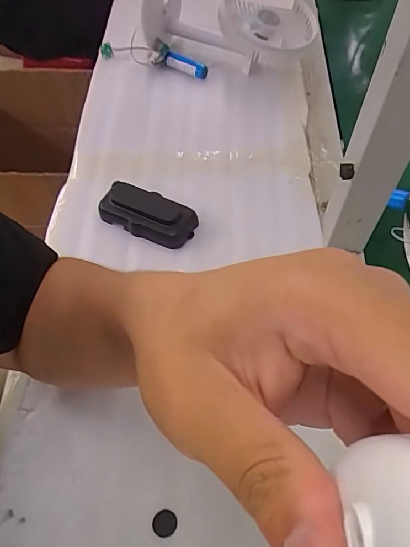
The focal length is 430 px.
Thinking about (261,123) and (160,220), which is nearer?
(160,220)

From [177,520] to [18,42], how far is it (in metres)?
1.30

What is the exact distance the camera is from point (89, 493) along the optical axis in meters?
0.33

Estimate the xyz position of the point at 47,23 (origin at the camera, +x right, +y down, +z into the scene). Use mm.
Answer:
(-377, -597, 1065)

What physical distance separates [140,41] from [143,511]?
0.64 m

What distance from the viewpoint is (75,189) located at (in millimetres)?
531

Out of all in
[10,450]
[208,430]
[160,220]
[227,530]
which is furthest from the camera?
[160,220]

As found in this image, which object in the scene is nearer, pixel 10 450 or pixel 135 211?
pixel 10 450

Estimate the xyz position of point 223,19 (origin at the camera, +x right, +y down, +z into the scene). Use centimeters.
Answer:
(2.5, -33.9, 59.5)

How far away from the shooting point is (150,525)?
0.32m

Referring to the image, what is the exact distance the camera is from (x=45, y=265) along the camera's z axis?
1.046 ft

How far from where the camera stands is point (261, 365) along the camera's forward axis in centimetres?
11.0

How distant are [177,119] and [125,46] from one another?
0.16 m

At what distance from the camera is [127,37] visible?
68.2 centimetres

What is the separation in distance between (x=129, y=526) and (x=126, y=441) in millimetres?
62

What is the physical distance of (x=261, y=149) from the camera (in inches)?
23.27

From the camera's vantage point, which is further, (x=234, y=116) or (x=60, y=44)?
(x=60, y=44)

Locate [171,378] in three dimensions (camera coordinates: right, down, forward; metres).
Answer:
(-0.009, 0.029, 0.116)

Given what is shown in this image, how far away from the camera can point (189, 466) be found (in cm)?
33.2

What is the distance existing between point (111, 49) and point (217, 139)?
8.93 inches

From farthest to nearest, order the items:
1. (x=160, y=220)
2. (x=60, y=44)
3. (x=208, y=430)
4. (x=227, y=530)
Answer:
(x=60, y=44), (x=160, y=220), (x=227, y=530), (x=208, y=430)

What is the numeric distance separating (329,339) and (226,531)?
27.5 centimetres

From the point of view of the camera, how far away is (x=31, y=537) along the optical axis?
1.037 feet
